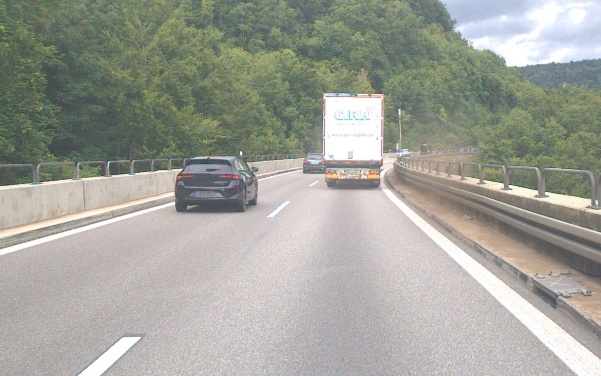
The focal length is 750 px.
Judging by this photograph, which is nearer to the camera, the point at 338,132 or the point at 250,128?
the point at 338,132

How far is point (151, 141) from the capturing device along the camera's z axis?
4189 centimetres

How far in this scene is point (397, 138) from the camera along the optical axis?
60584 mm

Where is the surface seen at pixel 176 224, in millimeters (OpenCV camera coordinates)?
(-2615, 734, 16167)

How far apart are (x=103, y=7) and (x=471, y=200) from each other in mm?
41169

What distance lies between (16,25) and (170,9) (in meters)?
25.9

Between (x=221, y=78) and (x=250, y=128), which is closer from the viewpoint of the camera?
(x=250, y=128)

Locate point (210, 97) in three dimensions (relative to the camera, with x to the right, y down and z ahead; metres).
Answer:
(-6.22, -5.96, 52.40)

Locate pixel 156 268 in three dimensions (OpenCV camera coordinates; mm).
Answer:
(-1857, 996, 9996)

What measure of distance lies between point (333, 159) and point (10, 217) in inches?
721

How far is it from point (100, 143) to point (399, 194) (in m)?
22.1

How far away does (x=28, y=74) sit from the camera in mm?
26561

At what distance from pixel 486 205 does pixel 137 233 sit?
6505 millimetres

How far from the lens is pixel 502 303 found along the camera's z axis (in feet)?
24.8

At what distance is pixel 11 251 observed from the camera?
11886 mm

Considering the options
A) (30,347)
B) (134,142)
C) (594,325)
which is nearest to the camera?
(30,347)

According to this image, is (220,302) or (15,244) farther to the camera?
(15,244)

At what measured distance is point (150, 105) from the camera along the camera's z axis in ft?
130

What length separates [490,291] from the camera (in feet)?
26.9

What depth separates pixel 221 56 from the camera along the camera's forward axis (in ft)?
220

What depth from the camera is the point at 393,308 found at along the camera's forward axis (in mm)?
7373

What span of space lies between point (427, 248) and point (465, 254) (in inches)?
36.9

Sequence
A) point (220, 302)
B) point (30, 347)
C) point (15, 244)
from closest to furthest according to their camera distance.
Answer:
point (30, 347) < point (220, 302) < point (15, 244)
